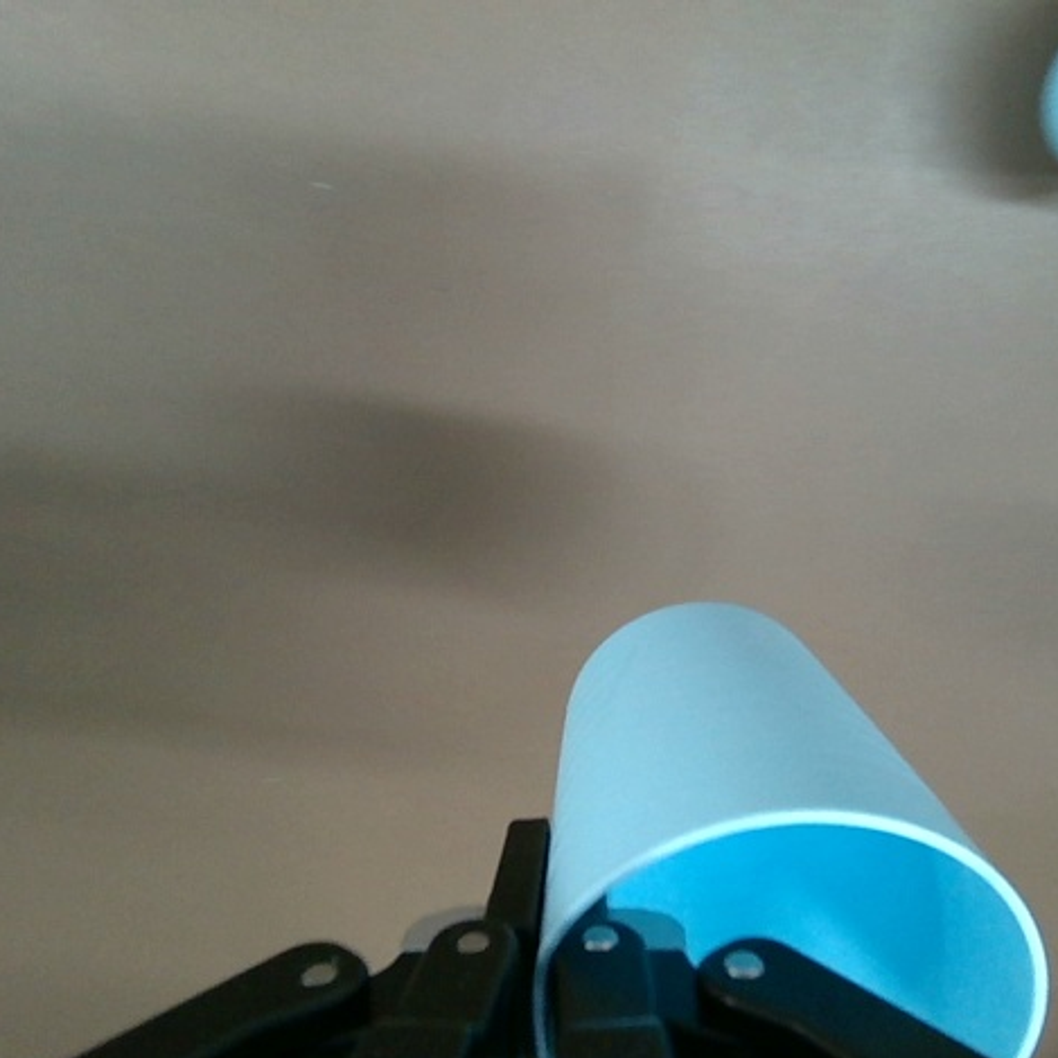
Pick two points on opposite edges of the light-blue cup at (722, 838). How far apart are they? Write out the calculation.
Real span ≈ 6.1 cm
Edges: (553, 841), (964, 835)
Span in the image = √((964 − 553)² + (841 − 835)²) = 411 px
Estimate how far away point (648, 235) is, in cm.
32.9
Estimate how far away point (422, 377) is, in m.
0.350
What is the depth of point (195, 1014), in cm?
10.1
